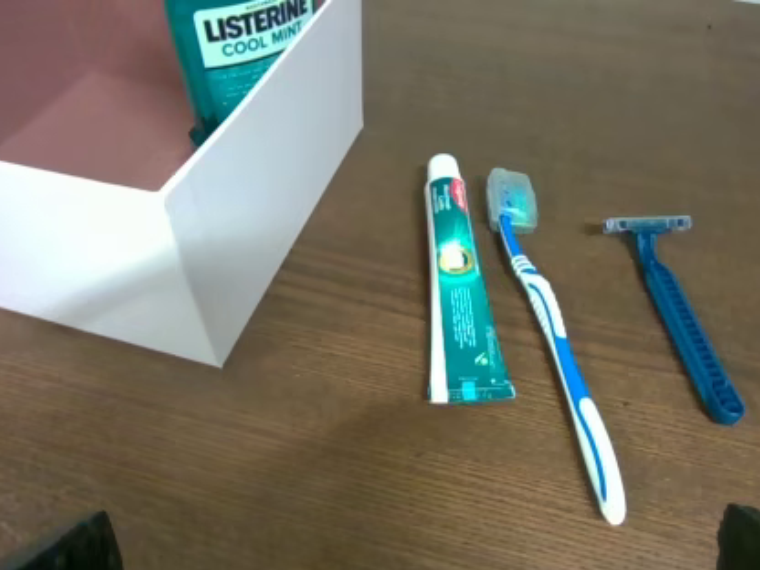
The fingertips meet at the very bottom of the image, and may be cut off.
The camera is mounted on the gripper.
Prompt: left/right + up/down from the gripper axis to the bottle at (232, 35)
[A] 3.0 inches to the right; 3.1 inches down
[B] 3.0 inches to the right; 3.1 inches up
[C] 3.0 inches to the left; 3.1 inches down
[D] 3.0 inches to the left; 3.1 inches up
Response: [D] 3.0 inches to the left; 3.1 inches up

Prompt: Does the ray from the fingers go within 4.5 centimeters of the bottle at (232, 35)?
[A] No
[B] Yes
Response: [A] No

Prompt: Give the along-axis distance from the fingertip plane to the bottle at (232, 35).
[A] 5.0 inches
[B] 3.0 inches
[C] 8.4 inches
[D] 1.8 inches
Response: [C] 8.4 inches

